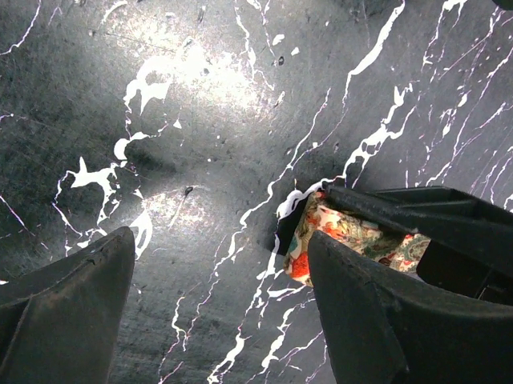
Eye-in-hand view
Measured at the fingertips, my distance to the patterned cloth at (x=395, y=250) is 0.116 m.
